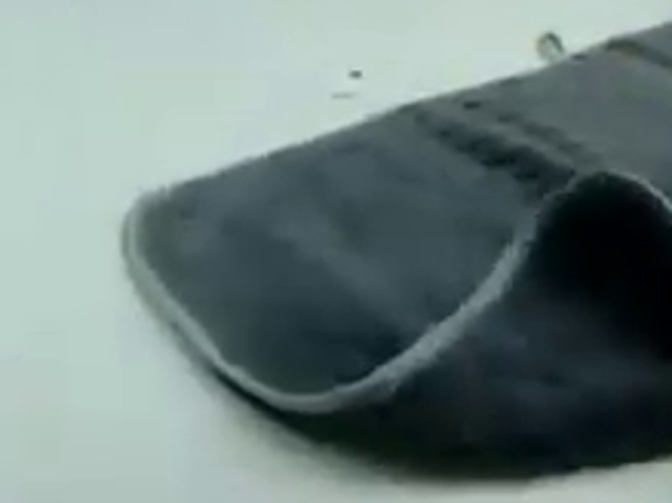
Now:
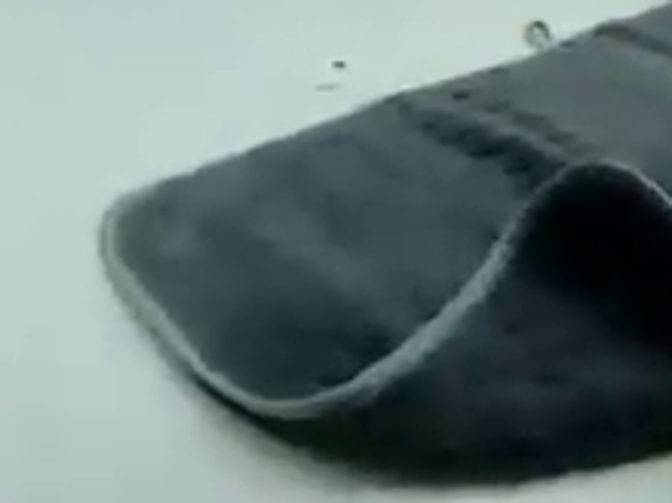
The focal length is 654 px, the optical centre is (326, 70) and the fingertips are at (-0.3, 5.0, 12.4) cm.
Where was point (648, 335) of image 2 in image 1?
[652, 338]
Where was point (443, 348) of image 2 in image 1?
[456, 346]
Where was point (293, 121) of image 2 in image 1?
[310, 127]
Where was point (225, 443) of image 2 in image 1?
[244, 438]
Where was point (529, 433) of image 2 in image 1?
[538, 431]
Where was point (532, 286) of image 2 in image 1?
[542, 289]
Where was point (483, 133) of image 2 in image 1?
[495, 142]
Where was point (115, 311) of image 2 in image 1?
[134, 308]
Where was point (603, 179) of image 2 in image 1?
[613, 188]
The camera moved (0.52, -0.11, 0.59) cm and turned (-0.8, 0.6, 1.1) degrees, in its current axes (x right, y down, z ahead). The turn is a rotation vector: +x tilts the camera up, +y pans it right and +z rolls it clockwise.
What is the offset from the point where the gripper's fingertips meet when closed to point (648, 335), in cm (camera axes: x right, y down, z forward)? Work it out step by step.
Match in image 1: (652, 338)
Lens distortion: too large to triangulate
Depth ~ 18.3 cm
Right of the camera ~ 10.6 cm
Down from the camera ~ 8.7 cm
From the fingertips = (right, down, depth) - fingertips = (10.6, 8.7, 18.3) - (-0.3, 5.0, 12.4) = (10.9, 3.7, 5.9) cm
If I closed now, would that point be between the fingertips? no
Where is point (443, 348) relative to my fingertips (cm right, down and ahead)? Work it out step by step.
Match in image 1: (456, 346)
Lens distortion: too large to triangulate
Depth ~ 19.2 cm
Right of the camera ~ 3.7 cm
Down from the camera ~ 8.8 cm
From the fingertips = (right, down, depth) - fingertips = (3.7, 8.8, 19.2) - (-0.3, 5.0, 12.4) = (4.0, 3.8, 6.8) cm
If I closed now, would that point be between the fingertips? no
